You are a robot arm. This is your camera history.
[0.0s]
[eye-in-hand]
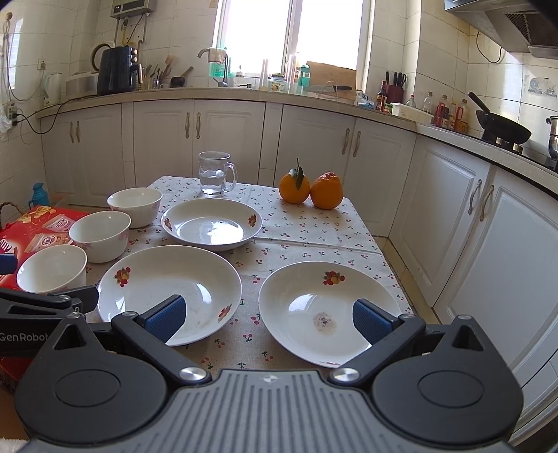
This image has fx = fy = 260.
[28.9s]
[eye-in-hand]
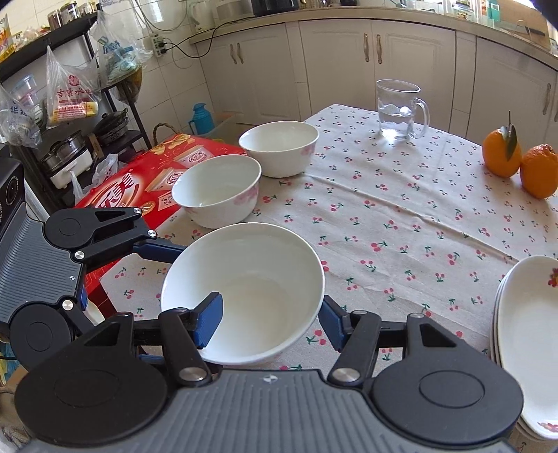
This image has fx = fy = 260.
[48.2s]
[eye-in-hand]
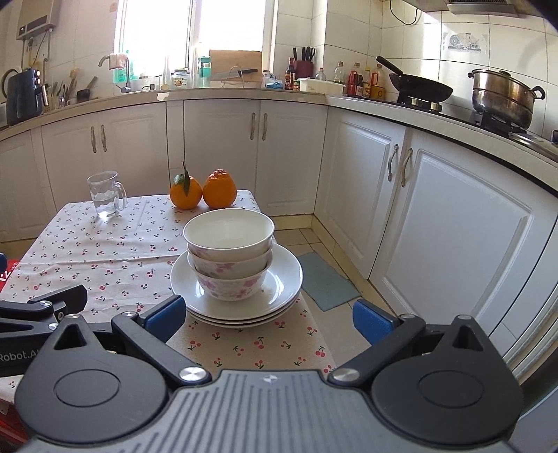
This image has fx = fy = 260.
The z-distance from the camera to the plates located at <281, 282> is 365 millimeters.
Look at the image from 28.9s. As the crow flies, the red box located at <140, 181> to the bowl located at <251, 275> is 437 millimeters.
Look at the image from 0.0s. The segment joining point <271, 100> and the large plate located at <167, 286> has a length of 1103 millimeters.
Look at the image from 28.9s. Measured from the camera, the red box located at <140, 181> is 500 millimeters away.
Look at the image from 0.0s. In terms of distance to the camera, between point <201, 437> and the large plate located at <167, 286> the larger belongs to the large plate located at <167, 286>.
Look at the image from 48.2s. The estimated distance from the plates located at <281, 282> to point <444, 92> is 1090 millimeters.
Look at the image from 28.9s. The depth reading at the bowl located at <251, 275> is 189 millimeters.
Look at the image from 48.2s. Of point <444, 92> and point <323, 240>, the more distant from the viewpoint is point <323, 240>.
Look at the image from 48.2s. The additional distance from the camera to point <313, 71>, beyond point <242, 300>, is 1098 millimeters.
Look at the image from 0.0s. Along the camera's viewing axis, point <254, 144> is 1281 millimeters out.
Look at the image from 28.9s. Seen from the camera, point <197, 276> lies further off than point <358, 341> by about 97 millimeters.
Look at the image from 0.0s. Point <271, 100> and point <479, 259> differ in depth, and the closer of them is point <479, 259>.
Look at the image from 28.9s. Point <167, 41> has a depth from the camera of 1187 millimeters.
